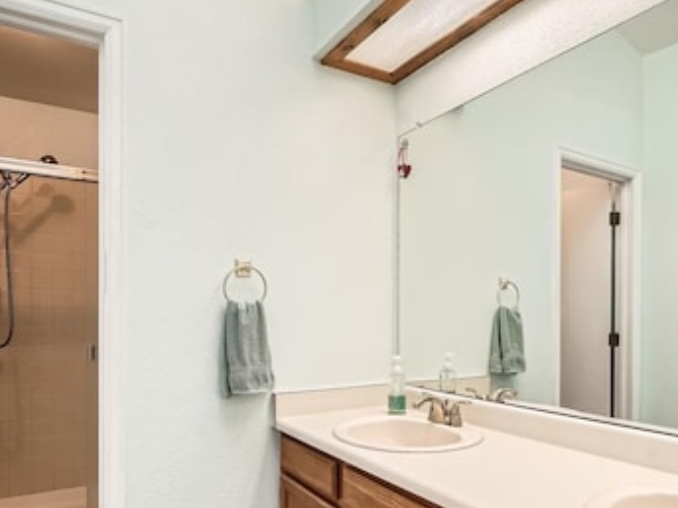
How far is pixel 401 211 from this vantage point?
2.18m

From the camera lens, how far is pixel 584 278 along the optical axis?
4.98 feet

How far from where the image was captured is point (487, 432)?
1.61 metres

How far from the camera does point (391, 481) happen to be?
1206 millimetres

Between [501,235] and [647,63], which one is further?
[501,235]

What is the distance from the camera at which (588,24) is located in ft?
4.88

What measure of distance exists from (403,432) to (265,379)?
0.52 meters

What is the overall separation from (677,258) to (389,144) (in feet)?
4.04

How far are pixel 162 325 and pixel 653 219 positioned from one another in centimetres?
148

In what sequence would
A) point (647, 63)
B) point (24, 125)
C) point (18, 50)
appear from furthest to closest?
point (24, 125) > point (18, 50) > point (647, 63)

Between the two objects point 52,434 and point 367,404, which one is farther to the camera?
point 52,434

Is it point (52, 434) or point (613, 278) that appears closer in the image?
point (613, 278)

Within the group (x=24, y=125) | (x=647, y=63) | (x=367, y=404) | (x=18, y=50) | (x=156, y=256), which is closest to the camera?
(x=647, y=63)

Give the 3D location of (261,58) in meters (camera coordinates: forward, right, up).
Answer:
(1.94, -0.28, 0.70)

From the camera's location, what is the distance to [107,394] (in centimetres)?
157

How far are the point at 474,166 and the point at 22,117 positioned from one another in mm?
2723

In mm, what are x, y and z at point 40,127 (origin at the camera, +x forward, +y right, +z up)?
(3205, -1788, 739)

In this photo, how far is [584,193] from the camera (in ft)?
4.95

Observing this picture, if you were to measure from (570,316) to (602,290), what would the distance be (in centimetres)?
12

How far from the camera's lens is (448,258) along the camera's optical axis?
6.50ft

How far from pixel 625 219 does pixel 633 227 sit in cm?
3

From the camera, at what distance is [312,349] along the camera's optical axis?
1.93m

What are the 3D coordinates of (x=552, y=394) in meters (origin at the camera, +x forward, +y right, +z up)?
(1.53, 0.68, -0.45)
